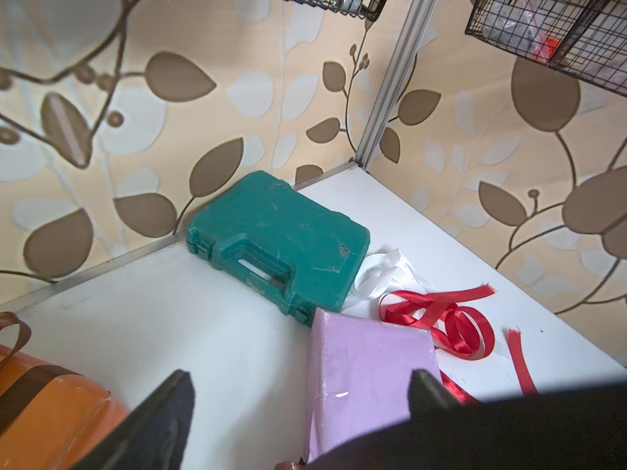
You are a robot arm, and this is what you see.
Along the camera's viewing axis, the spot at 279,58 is 39 cm out.
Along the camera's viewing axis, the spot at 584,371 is 43 cm out.
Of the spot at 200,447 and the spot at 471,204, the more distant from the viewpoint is the spot at 471,204.
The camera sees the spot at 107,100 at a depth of 27 cm.
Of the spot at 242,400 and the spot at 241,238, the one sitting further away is the spot at 241,238.
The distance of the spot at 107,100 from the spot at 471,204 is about 68 cm.
